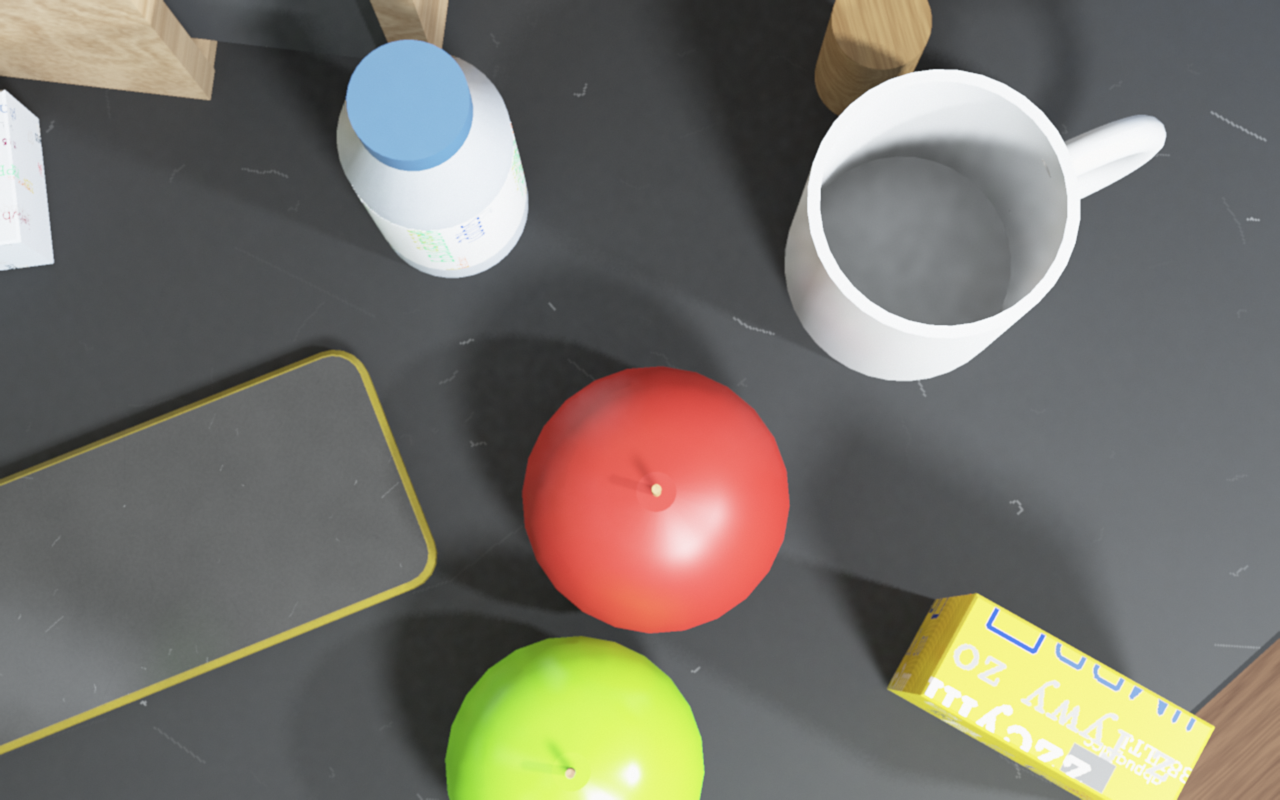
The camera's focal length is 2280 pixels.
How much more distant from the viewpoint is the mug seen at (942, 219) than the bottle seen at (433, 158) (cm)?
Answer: approx. 12.4 cm
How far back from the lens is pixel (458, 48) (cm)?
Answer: approx. 69.2 cm
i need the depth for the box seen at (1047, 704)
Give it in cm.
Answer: approx. 58.7 cm
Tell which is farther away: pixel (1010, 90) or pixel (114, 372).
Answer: pixel (114, 372)
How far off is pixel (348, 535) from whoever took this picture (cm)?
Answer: approx. 66.8 cm
